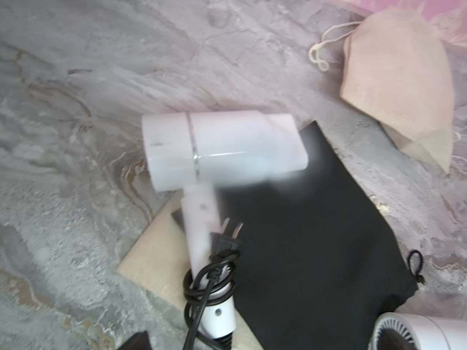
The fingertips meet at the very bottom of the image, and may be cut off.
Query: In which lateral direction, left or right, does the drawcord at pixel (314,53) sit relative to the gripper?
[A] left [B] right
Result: [B]
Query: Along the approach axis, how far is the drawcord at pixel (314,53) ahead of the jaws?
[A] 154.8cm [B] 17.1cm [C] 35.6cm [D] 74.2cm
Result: [C]
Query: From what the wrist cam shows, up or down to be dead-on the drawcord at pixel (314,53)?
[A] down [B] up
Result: [B]
